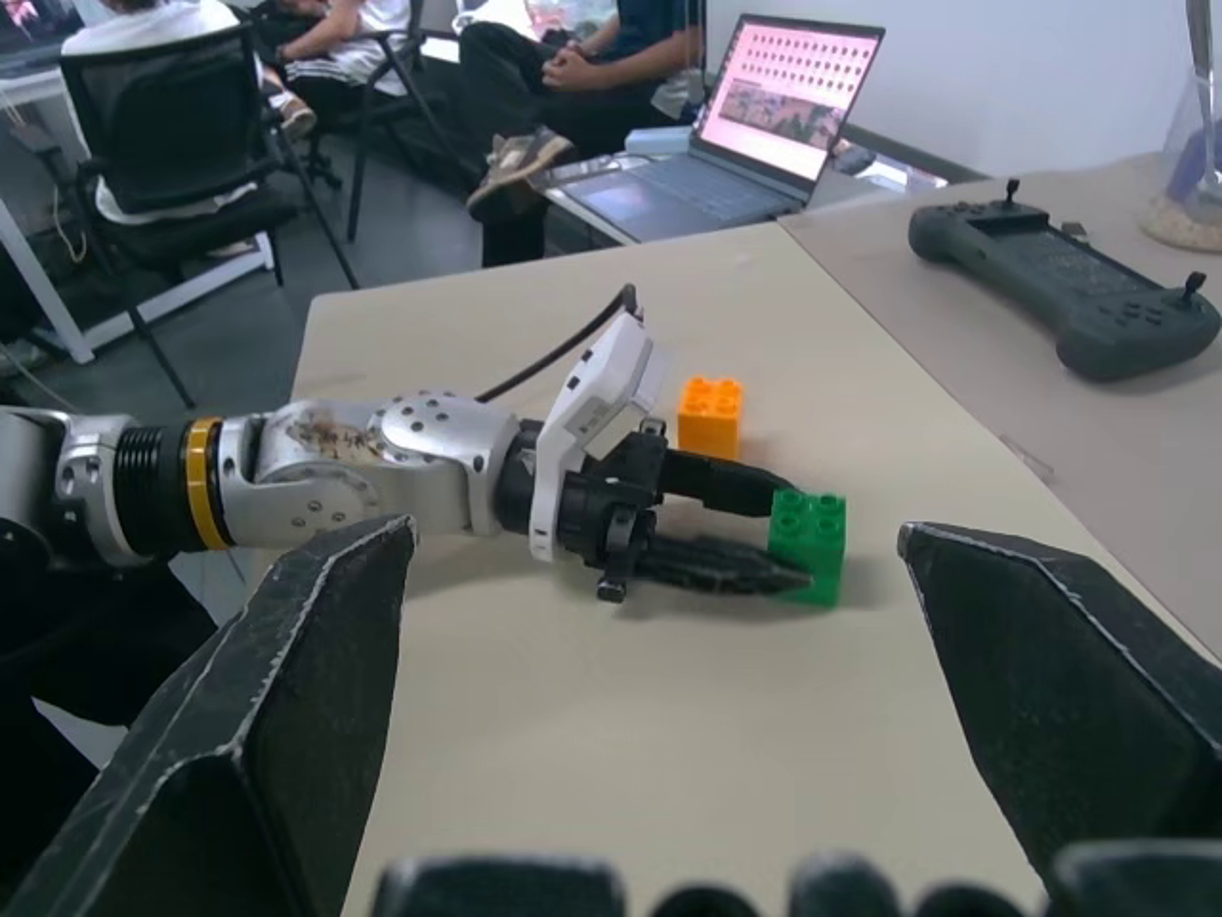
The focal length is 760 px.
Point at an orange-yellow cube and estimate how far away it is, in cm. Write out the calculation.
Pixel: (711, 413)
Edge pixels: (676, 416), (739, 419)
Size in the image = sqrt((739 - 676)^2 + (419 - 416)^2) = 63 px
Real size: about 3.1 cm
Depth = focal length * real size / size in the image = 760 * 3.1 / 63 = 37.4 cm
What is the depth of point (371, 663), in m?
0.083
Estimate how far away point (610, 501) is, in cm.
30.6
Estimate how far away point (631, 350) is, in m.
0.287
